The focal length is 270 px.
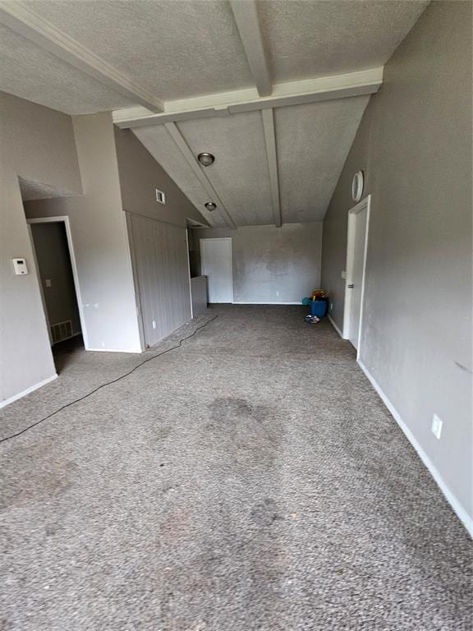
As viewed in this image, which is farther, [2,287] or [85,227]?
[85,227]

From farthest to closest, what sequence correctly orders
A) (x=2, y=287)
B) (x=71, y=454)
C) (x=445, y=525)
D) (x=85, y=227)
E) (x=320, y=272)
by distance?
(x=320, y=272), (x=85, y=227), (x=2, y=287), (x=71, y=454), (x=445, y=525)

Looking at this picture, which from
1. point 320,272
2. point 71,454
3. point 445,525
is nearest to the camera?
point 445,525

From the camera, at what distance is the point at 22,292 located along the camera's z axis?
270 centimetres

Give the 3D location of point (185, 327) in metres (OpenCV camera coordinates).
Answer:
(-0.98, 0.23, 5.18)

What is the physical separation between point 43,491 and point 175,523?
0.87 m

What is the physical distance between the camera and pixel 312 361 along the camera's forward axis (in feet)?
11.2

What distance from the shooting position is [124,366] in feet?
11.1

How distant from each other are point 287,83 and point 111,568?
4144 millimetres

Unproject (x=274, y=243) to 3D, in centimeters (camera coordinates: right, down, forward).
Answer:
(100, -189, 706)

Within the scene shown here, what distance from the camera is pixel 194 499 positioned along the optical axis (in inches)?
60.1

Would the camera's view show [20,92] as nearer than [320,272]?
Yes

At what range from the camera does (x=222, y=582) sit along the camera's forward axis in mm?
1132

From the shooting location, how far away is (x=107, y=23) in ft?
6.24

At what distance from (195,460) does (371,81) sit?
3820 mm

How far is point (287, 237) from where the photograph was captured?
274 inches

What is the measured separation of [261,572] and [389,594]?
51 centimetres

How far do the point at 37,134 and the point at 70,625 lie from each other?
3.88 meters

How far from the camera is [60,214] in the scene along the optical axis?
3602 mm

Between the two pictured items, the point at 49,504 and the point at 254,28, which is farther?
the point at 254,28

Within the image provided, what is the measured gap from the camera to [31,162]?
9.11 feet

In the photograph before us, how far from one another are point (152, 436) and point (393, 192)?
9.28 ft

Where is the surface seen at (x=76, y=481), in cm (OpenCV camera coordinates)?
(-99, 103, 167)
